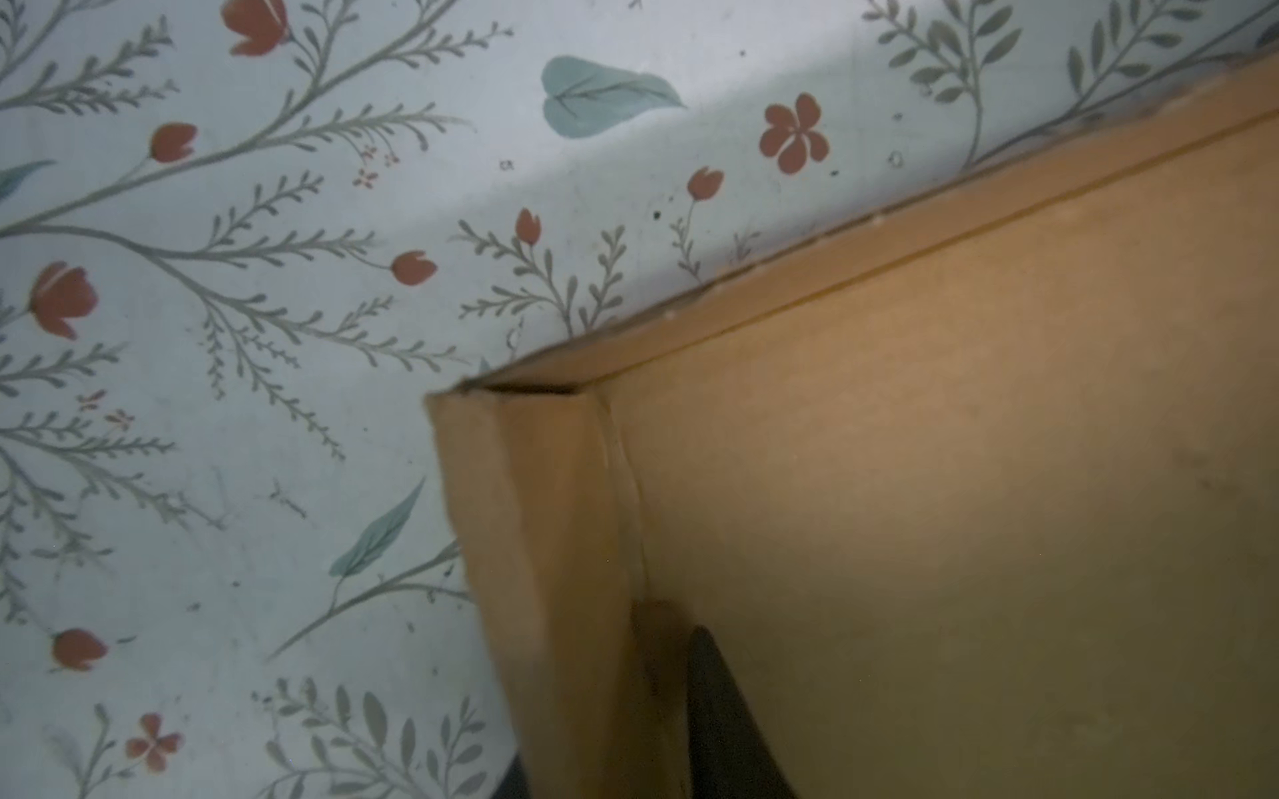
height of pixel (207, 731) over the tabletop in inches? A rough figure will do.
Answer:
0 inches
